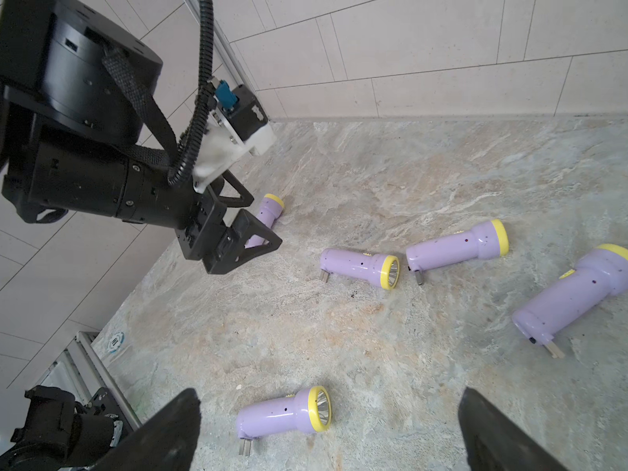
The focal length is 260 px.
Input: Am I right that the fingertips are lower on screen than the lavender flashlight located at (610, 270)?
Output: yes
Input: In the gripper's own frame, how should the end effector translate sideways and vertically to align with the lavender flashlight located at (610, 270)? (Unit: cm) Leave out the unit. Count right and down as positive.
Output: 28.8, 4.9
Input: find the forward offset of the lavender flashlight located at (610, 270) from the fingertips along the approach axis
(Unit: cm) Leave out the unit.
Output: 17.1
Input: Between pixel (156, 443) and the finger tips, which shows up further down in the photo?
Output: pixel (156, 443)
